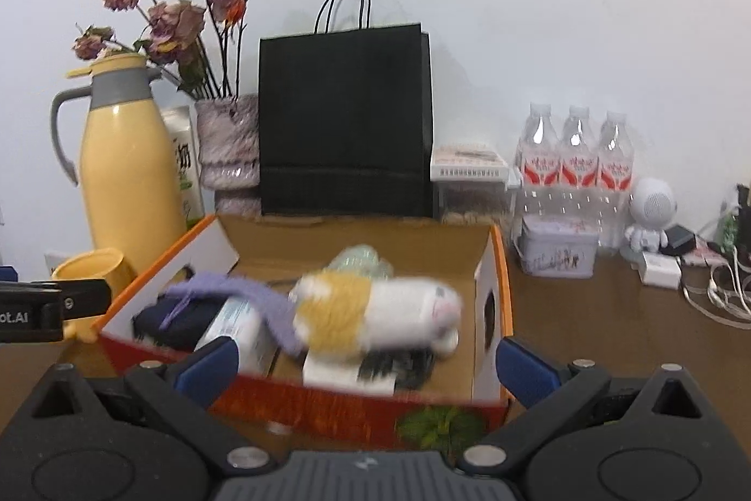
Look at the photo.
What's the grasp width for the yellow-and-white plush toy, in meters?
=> 0.049
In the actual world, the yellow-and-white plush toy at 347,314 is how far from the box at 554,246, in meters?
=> 0.352
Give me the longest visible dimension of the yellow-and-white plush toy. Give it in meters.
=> 0.113
